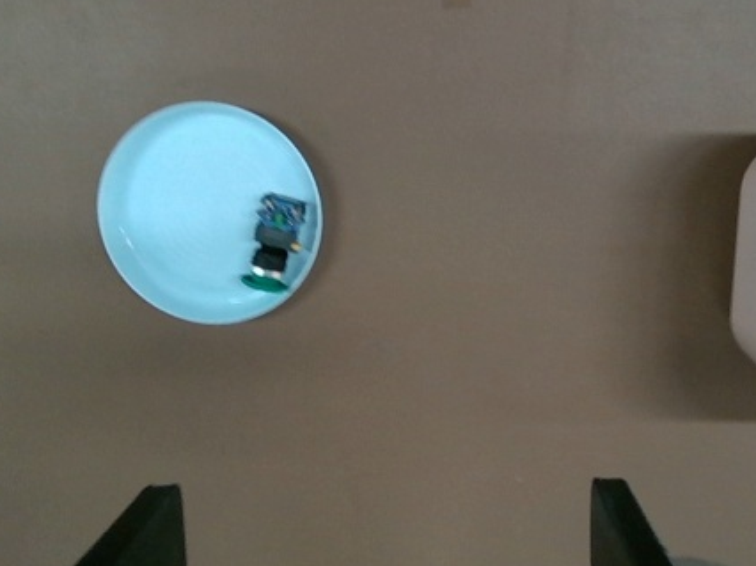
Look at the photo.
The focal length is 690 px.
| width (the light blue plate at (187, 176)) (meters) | 0.185 |
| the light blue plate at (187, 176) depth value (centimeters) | 58.1 |
